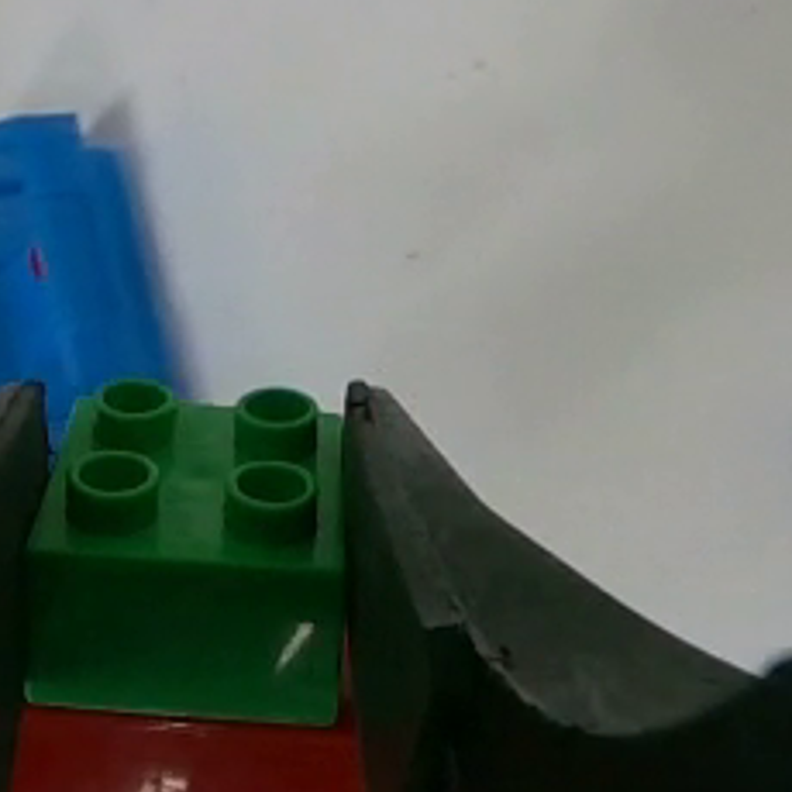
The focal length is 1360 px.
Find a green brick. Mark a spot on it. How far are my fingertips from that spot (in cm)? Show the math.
Where the fingertips would meet: pixel (190, 426), depth ~ 14.9 cm
Green brick: pixel (187, 545), depth ~ 13.2 cm
Ahead = object depth - fingertip depth = 13.2 - 14.9 = -1.7 cm
Right of the fingertips ~ 0.0 cm
Down from the fingertips ~ 0.9 cm
Distance = sqrt(ahead**2 + right**2 + down**2) = sqrt((-1.7)**2 + 0.0**2 + 0.9**2) = 1.9 cm
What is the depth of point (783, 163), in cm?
34.2
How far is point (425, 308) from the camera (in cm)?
48.0
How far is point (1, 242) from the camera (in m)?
0.800
